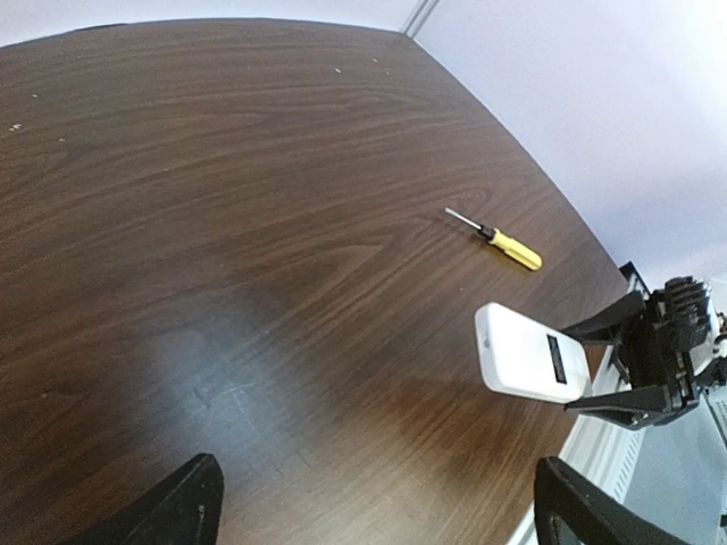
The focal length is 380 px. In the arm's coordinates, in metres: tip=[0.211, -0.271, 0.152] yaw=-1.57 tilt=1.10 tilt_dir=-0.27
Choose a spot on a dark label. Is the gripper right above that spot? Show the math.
Dark label: at (557, 358)
Spot straight below the gripper: (267, 495)
Gap right in the image ≈ 0.172 m
Gap up in the image ≈ 0.089 m
Image right, in the arm's axes = (cos(yaw), sin(yaw)) = (cos(-1.57), sin(-1.57)) = (0.001, -1.000)
Image up, in the arm's axes = (-sin(yaw), cos(yaw)) = (1.000, 0.001)
Move = gap right × image right + gap up × image up = 0.172 × (0.001, -1.000) + 0.089 × (1.000, 0.001) = (0.089, -0.172) m
New position = tip + move = (0.211, -0.271) + (0.089, -0.172) = (0.300, -0.443) m
Distance to move = √(0.089² + (-0.172)²) = 0.194 m
Lined up (within 0.02 m)? 0.194 ≥ 0.02, so no
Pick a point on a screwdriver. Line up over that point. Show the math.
Screwdriver: at (493, 235)
Spot straight below the gripper: (267, 495)
Gap right in the image ≈ 0.215 m
Gap up in the image ≈ 0.279 m
Image right, in the arm's axes = (cos(yaw), sin(yaw)) = (cos(-1.57), sin(-1.57)) = (0.001, -1.000)
Image up, in the arm's axes = (-sin(yaw), cos(yaw)) = (1.000, 0.001)
Move = gap right × image right + gap up × image up = 0.215 × (0.001, -1.000) + 0.279 × (1.000, 0.001) = (0.279, -0.215) m
New position = tip + move = (0.211, -0.271) + (0.279, -0.215) = (0.490, -0.486) m
Distance to move = √(0.279² + (-0.215)²) = 0.352 m
Lined up to begin with (within 0.02 m)? 0.352 ≥ 0.02, so no
